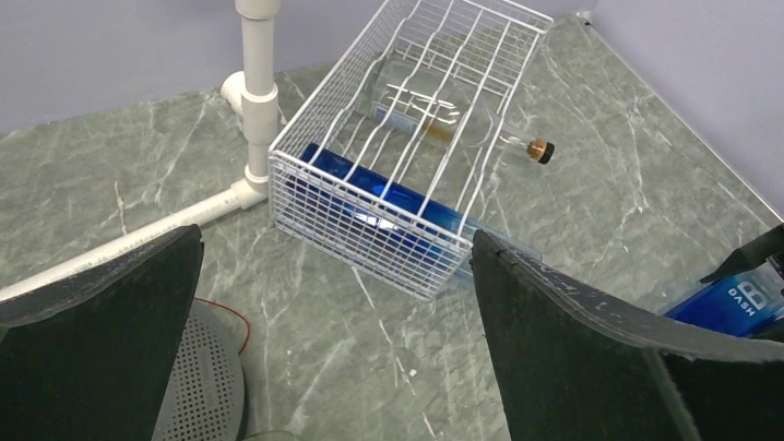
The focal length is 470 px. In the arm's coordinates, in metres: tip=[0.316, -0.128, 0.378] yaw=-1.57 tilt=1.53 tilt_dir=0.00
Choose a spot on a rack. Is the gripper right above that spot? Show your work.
Rack: pixel (415, 249)
Going straight down, the gripper lands at: (297, 433)
Offset right in the image ≈ 0.095 m
Offset up in the image ≈ 0.144 m
Image right, in the arm's axes = (cos(yaw), sin(yaw)) = (cos(-1.57), sin(-1.57)) = (0.001, -1.000)
Image up, in the arm's axes = (-sin(yaw), cos(yaw)) = (1.000, 0.001)
Move = offset right × image right + offset up × image up = 0.095 × (0.001, -1.000) + 0.144 × (1.000, 0.001) = (0.144, -0.095) m
Goal = tip + move = (0.316, -0.128) + (0.144, -0.095) = (0.460, -0.223) m
Distance to move = √(0.144² + (-0.095)²) = 0.173 m
Lined up (within 0.02 m)? 0.173 ≥ 0.02, so no
